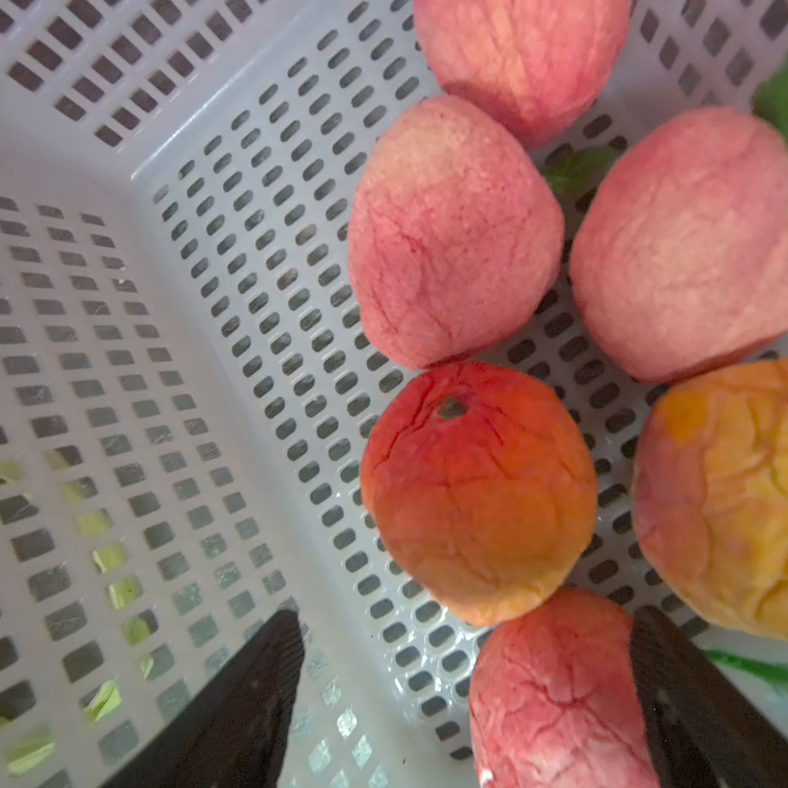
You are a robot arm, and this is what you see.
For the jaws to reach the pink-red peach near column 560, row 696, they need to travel 2.4 centimeters right, 2.5 centimeters down and 0.4 centimeters forward.
